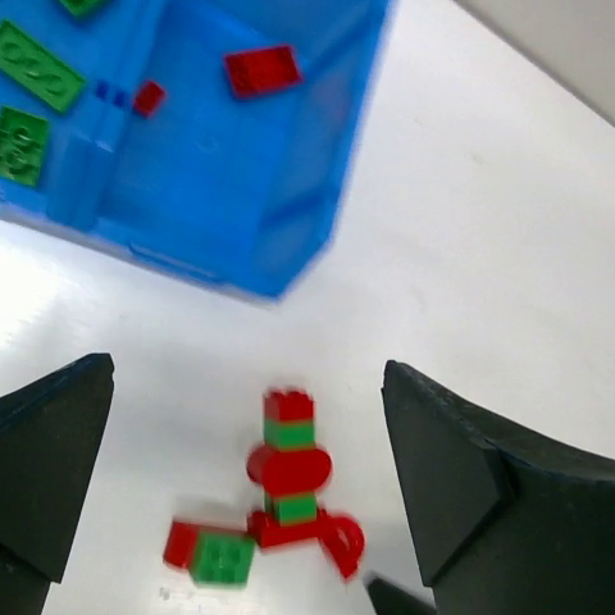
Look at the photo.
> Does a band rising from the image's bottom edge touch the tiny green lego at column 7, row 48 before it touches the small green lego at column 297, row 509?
no
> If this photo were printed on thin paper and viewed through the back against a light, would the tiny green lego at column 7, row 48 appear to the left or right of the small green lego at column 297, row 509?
right
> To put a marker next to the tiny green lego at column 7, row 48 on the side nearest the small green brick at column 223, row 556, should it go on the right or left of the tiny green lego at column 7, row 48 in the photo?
right
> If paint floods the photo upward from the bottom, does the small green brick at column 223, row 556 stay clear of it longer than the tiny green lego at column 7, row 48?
no
